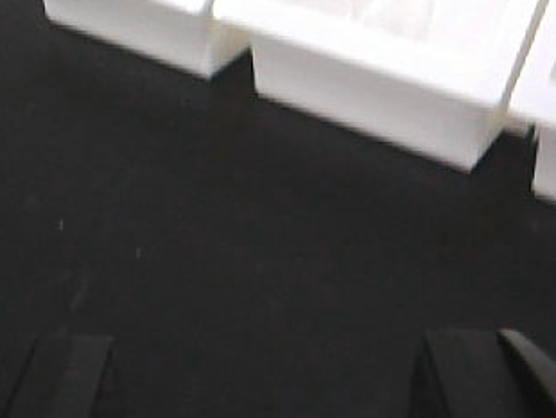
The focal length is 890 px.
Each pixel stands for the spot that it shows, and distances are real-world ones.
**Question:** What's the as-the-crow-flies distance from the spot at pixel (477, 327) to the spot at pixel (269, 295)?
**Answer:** roughly 0.084 m

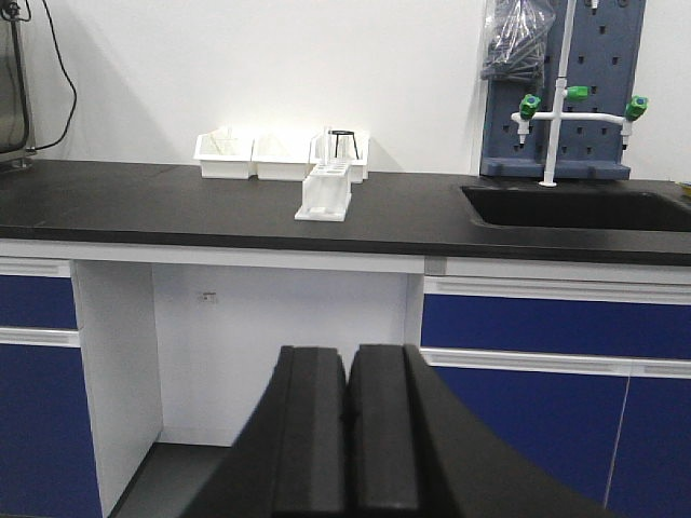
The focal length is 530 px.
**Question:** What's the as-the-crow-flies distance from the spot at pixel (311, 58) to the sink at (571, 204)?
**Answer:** roughly 0.838 m

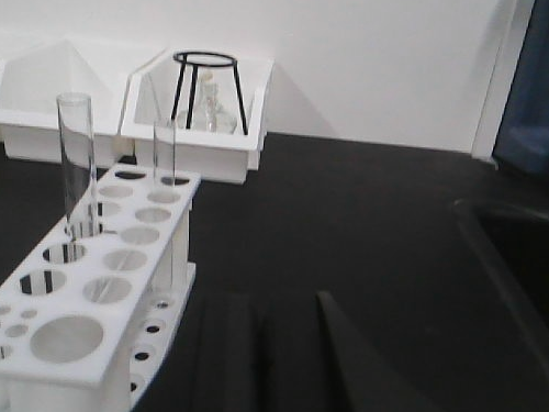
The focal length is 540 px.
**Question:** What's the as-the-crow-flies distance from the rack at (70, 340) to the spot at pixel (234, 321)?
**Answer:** roughly 0.174 m

